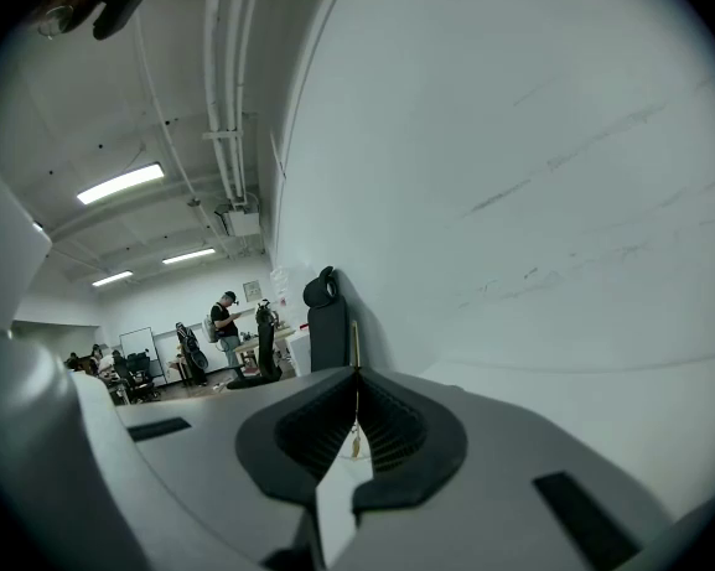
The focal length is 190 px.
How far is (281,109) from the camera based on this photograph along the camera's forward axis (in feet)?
3.75

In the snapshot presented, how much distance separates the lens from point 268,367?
1.91 m

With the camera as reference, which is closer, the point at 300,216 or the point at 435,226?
the point at 435,226

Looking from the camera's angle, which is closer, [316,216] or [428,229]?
[428,229]

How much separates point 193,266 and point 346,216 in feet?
18.73

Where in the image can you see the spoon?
(353, 342)

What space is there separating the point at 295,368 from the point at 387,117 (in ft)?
4.64

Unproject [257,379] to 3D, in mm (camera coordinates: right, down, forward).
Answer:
(-1086, 1026, 1794)

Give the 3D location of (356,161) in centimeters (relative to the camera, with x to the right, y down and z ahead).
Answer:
(-0.6, -40.7, 54.5)

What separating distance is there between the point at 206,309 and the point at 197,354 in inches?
51.36

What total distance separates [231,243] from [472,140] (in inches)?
210.19

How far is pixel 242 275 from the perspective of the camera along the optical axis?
4.86 m

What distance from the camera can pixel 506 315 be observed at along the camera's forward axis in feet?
0.94

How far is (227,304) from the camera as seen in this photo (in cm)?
284.8

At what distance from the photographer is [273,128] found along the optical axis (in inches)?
58.67

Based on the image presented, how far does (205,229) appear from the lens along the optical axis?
3545 mm

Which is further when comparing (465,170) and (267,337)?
(267,337)

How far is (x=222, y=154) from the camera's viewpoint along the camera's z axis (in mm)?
1511
